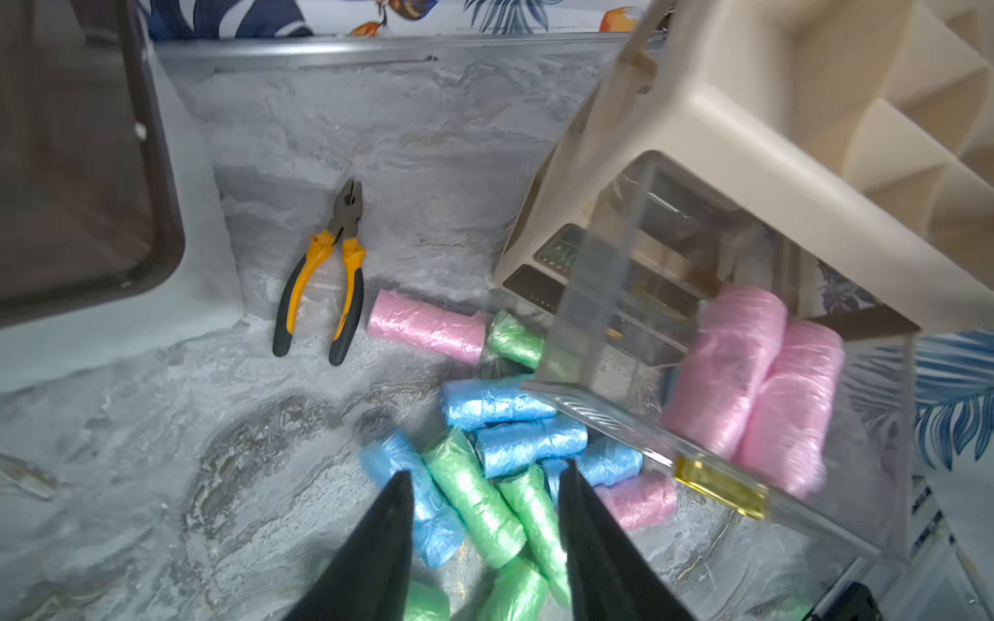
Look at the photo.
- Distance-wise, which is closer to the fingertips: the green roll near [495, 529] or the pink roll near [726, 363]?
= pink roll
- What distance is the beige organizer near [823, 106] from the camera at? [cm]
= 18.3
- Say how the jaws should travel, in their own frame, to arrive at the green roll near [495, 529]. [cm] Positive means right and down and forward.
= (0.5, 19.5, 10.6)
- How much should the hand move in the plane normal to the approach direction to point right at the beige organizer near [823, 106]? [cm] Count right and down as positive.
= (17.7, -8.8)
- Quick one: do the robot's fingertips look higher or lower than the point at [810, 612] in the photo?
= higher
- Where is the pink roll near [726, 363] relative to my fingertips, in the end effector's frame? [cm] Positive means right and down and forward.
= (12.9, 2.9, 9.0)
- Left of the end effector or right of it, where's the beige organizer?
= right
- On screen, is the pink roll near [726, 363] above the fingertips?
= yes
